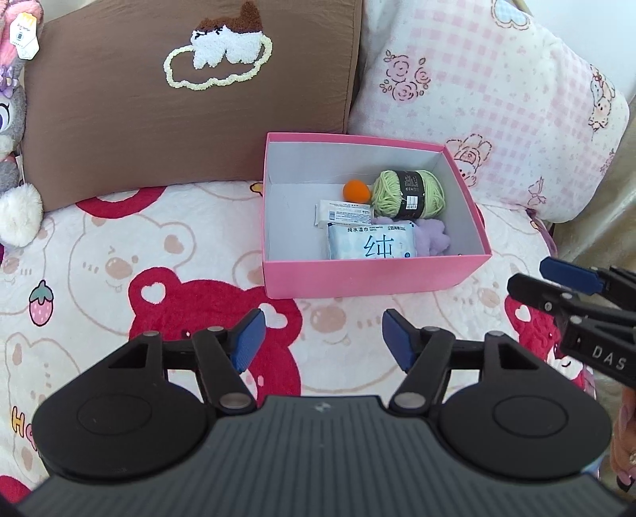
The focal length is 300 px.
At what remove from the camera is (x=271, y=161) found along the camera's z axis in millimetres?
456

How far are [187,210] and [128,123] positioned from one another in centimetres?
17.7

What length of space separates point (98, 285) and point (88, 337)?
0.273ft

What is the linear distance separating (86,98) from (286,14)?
1.056 feet

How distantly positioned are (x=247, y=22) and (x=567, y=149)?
617mm

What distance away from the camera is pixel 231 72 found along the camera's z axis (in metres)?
0.342

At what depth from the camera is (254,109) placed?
393 millimetres

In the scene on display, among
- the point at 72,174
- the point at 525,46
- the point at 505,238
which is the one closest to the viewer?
the point at 525,46

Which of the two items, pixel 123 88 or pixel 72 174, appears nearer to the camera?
pixel 123 88

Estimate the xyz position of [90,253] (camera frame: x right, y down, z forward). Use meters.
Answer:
(-0.380, 0.014, 0.382)

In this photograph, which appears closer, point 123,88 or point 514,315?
point 123,88

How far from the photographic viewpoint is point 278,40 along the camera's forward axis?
32.5 centimetres

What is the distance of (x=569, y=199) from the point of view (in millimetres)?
515

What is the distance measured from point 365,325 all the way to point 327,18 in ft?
1.404

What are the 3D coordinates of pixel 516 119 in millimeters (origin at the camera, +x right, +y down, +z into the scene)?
(345, -223, 407)

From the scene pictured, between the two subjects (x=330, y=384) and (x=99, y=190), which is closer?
(x=330, y=384)

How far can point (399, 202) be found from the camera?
44.0cm

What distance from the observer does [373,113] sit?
0.437 m

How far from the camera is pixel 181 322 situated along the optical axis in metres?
0.358

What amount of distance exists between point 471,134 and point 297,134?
294mm

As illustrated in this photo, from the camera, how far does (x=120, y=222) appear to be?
42.0cm

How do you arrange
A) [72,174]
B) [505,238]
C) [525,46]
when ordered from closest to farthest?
[525,46] → [72,174] → [505,238]

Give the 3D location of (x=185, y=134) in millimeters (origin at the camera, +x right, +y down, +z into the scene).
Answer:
(-205, -168, 396)
